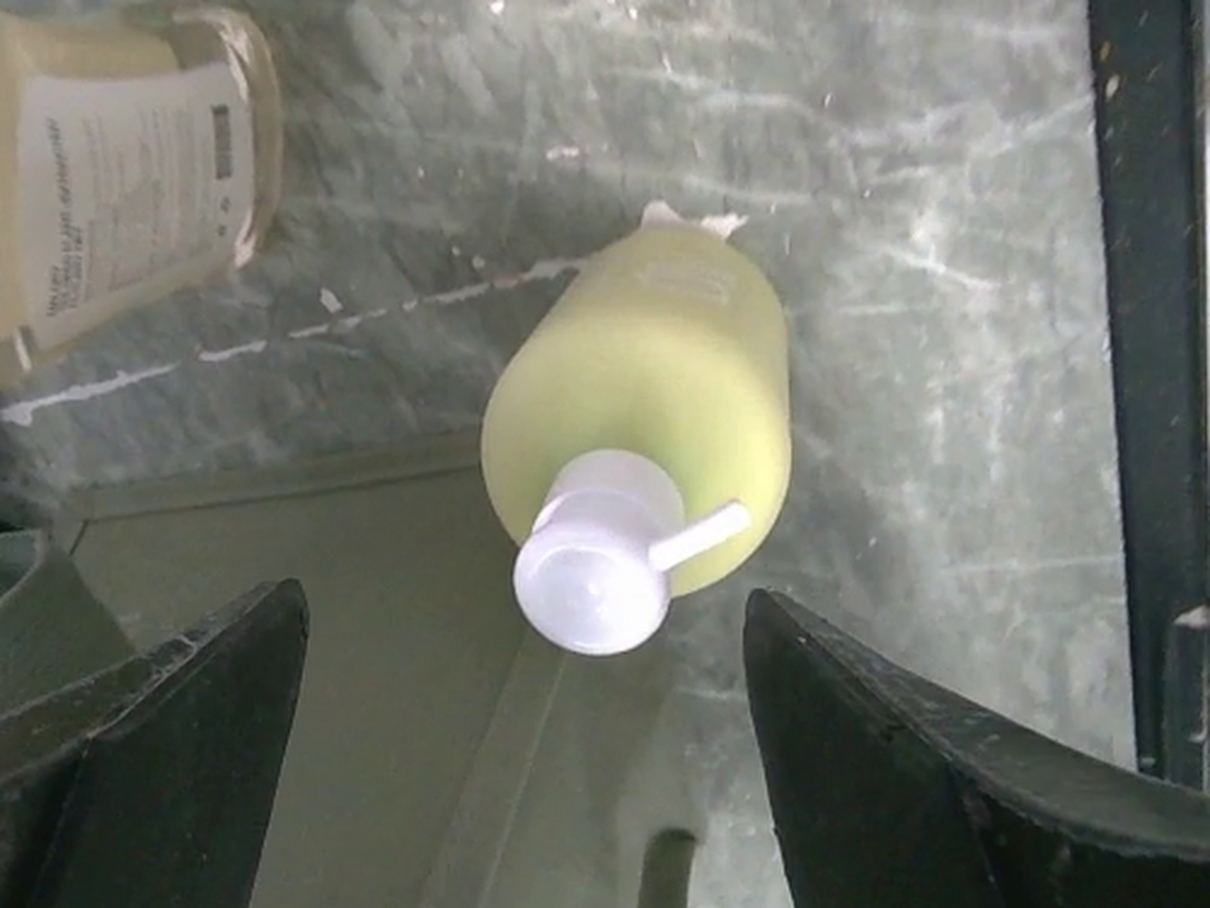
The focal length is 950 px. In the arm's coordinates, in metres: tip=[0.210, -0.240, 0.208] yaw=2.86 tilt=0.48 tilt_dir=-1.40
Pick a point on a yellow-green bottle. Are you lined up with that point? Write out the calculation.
Yellow-green bottle: at (637, 422)
Where the gripper would land: (588, 488)
Gap right in the picture ≈ 0.005 m
Gap up in the picture ≈ 0.002 m
Picture right, in the arm's axes = (cos(yaw), sin(yaw)) = (cos(2.86), sin(2.86)) = (-0.961, 0.278)
Picture up, in the arm's axes = (-sin(yaw), cos(yaw)) = (-0.278, -0.961)
Move = gap right × picture right + gap up × picture up = 0.005 × (-0.961, 0.278) + 0.002 × (-0.278, -0.961) = (-0.005, -0.001) m
Goal = tip + move = (0.210, -0.240) + (-0.005, -0.001) = (0.205, -0.241) m
Distance to move = √((-0.005)² + (-0.001)²) = 0.005 m
Lined up (within 0.02 m)? 0.005 < 0.02, so yes
